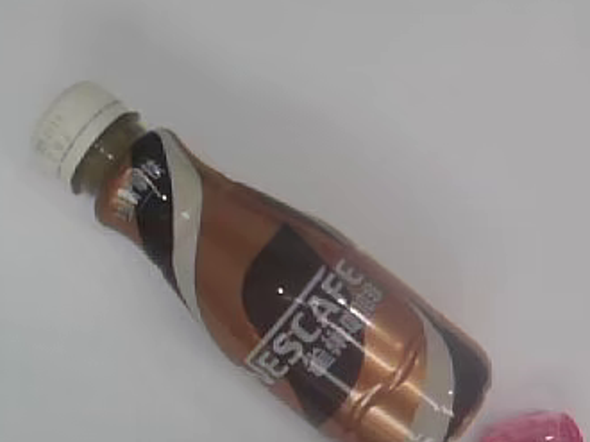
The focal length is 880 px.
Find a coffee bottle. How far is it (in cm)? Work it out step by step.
Position in the image: (297, 306)
Edge pixels: (48, 108), (457, 433)
Apparent span = √((457 - 48)² + (433 - 108)²) = 522 px
Real span ≈ 16.4 cm
Distance = focal length · real span / apparent span = 880 · 16.4 / 522 = 27.6 cm
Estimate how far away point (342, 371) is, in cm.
27.5
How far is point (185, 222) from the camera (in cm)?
27.7
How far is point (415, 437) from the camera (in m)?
0.280
